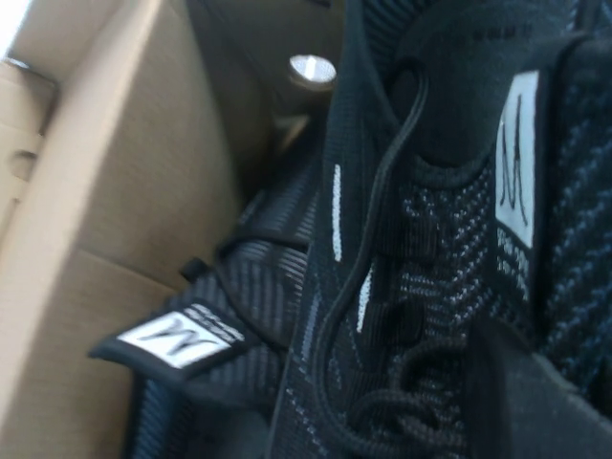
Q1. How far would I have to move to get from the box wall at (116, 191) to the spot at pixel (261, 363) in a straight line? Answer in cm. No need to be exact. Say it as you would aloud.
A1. Nine centimetres

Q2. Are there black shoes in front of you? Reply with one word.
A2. Yes

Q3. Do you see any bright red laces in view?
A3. No, none are red.

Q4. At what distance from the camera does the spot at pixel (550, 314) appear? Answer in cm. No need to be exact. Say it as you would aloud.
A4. Ten centimetres

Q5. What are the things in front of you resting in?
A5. They are in a brown cardboard box.

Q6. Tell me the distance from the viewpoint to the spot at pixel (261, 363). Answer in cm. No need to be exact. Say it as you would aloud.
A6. Twenty-one centimetres

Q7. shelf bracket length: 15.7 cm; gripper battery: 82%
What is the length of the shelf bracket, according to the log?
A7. 15.7 cm

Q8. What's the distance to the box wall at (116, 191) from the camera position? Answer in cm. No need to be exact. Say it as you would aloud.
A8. Twenty-three centimetres

